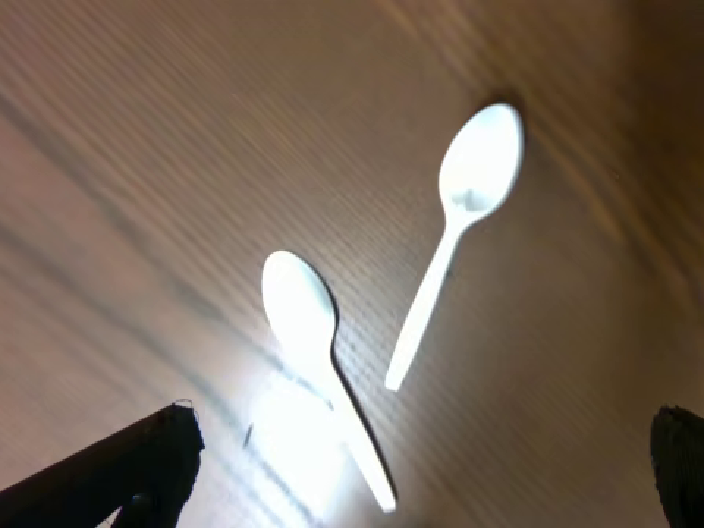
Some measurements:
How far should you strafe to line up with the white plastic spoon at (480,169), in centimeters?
3.2 cm right

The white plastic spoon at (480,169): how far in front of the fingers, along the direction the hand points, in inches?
7.1 in

